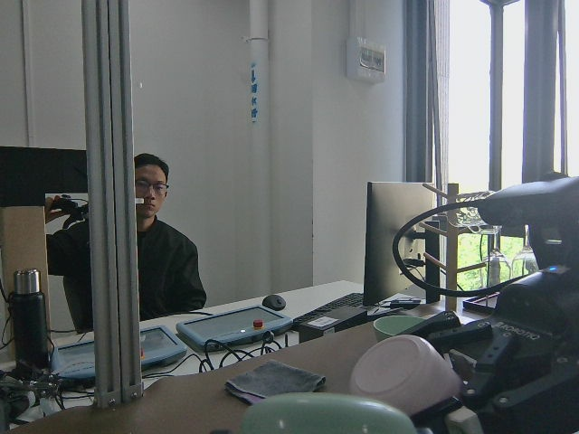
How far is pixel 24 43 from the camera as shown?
2274 millimetres

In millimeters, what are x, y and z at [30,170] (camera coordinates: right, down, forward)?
(-678, -128, 1097)

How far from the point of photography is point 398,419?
12.8 centimetres

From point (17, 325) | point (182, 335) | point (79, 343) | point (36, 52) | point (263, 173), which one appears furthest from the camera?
point (263, 173)

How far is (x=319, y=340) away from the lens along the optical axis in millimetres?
919

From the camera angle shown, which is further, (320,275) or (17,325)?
(320,275)

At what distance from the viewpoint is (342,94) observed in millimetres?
2754

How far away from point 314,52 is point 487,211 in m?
2.49

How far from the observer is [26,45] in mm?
2277

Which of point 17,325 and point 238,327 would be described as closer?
point 17,325

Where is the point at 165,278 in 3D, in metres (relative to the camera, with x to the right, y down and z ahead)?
(-0.522, 0.245, 1.761)

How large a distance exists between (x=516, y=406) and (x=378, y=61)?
3.02 m

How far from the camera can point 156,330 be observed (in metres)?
1.21

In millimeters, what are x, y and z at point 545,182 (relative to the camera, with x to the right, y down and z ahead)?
(171, -25, 281)

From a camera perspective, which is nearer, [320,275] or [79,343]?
[79,343]

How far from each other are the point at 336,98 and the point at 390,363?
8.733 ft

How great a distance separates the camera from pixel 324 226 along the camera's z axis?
106.11 inches

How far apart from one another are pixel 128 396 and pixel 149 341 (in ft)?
1.65

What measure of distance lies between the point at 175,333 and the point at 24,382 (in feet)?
1.50

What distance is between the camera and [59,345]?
110.3 centimetres

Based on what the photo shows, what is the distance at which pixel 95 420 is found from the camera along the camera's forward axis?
1.968 ft

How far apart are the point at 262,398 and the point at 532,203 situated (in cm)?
51.9

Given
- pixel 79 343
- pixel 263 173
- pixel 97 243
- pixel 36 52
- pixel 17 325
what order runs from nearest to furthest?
pixel 97 243, pixel 17 325, pixel 79 343, pixel 36 52, pixel 263 173
